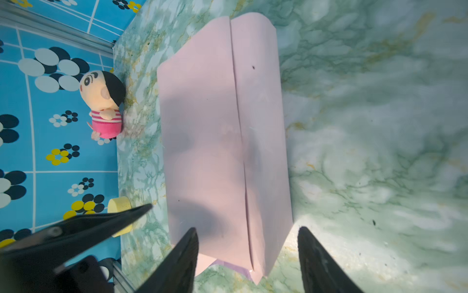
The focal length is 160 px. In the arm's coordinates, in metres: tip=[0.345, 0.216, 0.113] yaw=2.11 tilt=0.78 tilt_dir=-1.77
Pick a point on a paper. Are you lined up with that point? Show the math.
Paper: pixel (221, 104)
Where the gripper would land, going straight down: (300, 197)
Gap right in the image ≈ -0.039 m
Gap up in the image ≈ 0.083 m
Image right, in the arm's axes = (cos(yaw), sin(yaw)) = (cos(2.11), sin(2.11)) = (-0.513, 0.858)
Image up, in the arm's axes = (-sin(yaw), cos(yaw)) = (-0.858, -0.513)
Move = gap right * image right + gap up * image up = -0.039 * (-0.513, 0.858) + 0.083 * (-0.858, -0.513) = (-0.051, -0.076) m
New position = tip + move = (0.345, 0.216) + (-0.051, -0.076) = (0.294, 0.140) m
Distance to move = sqrt((-0.051)^2 + (-0.076)^2) = 0.092 m
Lined up (within 0.02 m)? 0.092 >= 0.02, so no
